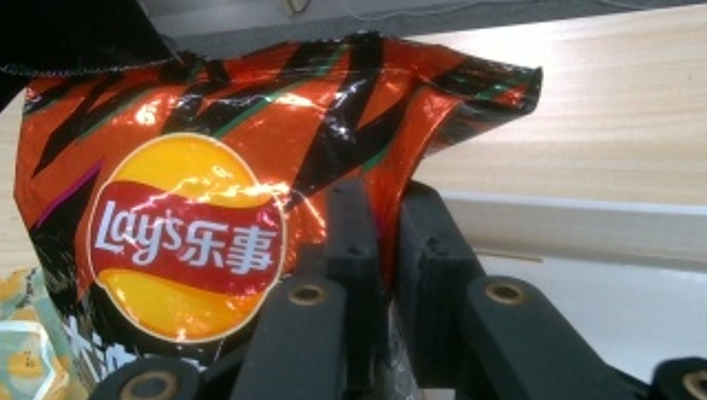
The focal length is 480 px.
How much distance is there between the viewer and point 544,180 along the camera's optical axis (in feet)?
0.934

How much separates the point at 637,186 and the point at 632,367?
0.099 meters

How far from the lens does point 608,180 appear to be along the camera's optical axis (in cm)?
27.3

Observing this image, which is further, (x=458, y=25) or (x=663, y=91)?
(x=458, y=25)

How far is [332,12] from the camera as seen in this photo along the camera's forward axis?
1.666 m

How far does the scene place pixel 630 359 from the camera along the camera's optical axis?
220 millimetres

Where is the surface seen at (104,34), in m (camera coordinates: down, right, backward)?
(-0.488, -0.733, -1.363)

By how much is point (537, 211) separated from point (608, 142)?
0.289ft

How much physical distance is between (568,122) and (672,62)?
0.251 ft

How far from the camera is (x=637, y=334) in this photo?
224 millimetres

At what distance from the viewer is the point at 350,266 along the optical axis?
0.076 metres

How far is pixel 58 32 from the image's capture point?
4.296 feet

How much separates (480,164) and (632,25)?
153mm

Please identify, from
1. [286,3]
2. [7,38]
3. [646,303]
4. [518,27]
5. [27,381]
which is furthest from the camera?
[286,3]

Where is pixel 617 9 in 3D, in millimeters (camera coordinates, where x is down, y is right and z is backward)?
(-495, 686, -1256)

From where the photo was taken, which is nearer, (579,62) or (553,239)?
(553,239)

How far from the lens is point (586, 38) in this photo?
1.118 feet

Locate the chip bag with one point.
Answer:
(195, 206)
